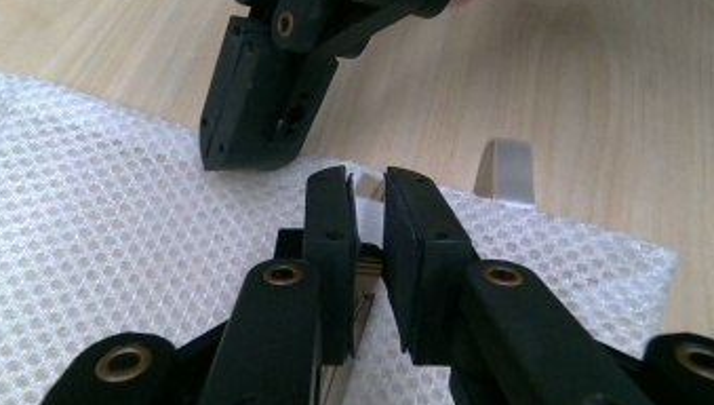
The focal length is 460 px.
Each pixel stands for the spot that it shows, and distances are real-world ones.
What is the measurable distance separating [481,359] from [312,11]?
6.9 cm

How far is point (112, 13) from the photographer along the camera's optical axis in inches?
6.11

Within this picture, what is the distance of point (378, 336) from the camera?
12.0cm

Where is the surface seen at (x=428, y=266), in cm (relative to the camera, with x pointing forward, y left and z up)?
(6.6, -1.0, -0.9)

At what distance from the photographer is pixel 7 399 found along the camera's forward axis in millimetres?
103

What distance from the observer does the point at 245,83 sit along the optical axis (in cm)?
10.4

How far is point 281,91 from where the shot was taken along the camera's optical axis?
10.9 centimetres

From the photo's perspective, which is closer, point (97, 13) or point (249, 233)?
point (249, 233)

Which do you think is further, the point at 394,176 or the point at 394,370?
the point at 394,370

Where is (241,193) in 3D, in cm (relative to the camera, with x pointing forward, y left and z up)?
(13.2, 3.4, 0.3)

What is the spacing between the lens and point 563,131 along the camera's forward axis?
15.8 cm

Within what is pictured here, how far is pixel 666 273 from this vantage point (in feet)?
0.40

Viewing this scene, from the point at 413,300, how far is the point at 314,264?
0.02m

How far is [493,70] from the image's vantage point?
6.48 inches

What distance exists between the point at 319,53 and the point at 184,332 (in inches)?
2.98

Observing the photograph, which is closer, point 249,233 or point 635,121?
point 249,233
